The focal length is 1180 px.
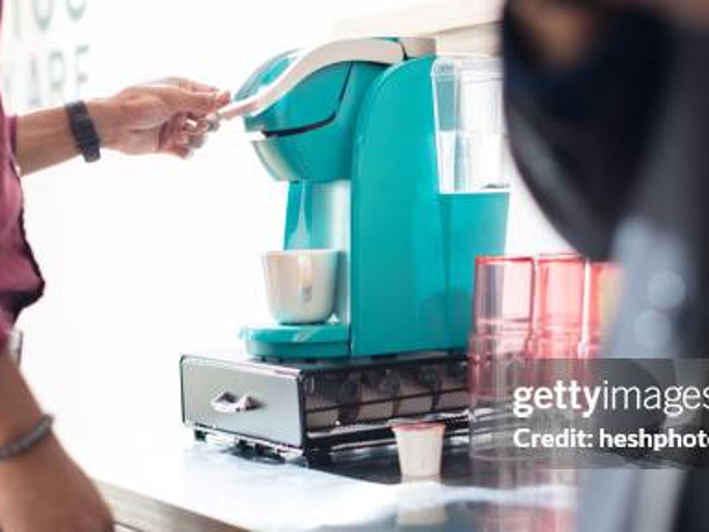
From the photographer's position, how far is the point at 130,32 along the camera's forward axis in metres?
2.58

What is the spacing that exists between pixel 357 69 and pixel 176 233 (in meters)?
1.18

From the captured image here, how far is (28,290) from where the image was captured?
3.52 ft

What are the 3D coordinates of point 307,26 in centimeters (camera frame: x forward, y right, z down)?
(207, -8, -41)

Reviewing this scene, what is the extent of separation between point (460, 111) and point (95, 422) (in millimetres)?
1708

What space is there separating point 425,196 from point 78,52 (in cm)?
153

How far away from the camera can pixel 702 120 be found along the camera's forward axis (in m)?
0.51

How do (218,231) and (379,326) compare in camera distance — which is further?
(218,231)

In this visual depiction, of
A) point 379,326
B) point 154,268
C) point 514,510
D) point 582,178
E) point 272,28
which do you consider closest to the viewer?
point 582,178

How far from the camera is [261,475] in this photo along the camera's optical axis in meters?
1.32

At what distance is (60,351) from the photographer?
3053 millimetres

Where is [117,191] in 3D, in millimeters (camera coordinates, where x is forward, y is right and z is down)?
(2738, -544, -171)

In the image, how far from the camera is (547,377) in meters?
1.24

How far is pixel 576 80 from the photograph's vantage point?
0.53 m

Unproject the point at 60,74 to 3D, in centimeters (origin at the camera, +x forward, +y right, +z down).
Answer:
(282, -69, -45)

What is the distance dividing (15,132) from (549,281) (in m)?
0.63

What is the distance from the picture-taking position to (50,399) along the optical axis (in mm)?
3101

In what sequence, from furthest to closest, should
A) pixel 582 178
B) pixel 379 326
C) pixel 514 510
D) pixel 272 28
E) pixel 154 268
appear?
pixel 154 268 > pixel 272 28 > pixel 379 326 > pixel 514 510 > pixel 582 178

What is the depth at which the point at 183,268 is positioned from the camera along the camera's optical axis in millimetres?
2506

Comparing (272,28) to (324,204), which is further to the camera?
(272,28)

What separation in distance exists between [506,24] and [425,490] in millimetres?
748

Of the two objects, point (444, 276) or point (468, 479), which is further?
point (444, 276)

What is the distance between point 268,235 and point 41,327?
114 centimetres
